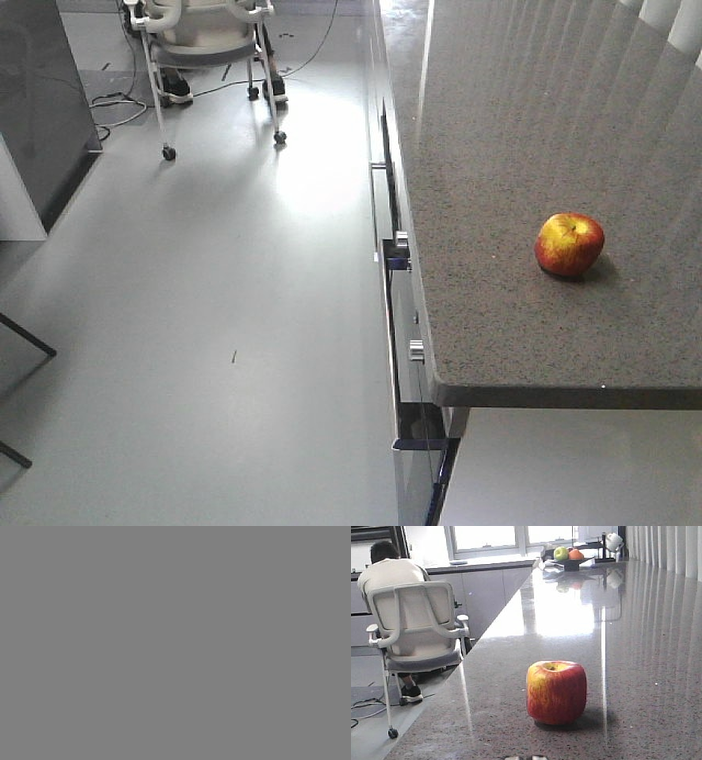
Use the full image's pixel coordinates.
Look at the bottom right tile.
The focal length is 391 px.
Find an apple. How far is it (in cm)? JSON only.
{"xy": [555, 693], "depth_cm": 40.0}
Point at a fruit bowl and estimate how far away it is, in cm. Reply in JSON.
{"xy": [570, 557], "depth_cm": 222.7}
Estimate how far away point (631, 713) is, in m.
0.44
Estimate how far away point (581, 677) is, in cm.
40.7
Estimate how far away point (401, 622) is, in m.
2.11
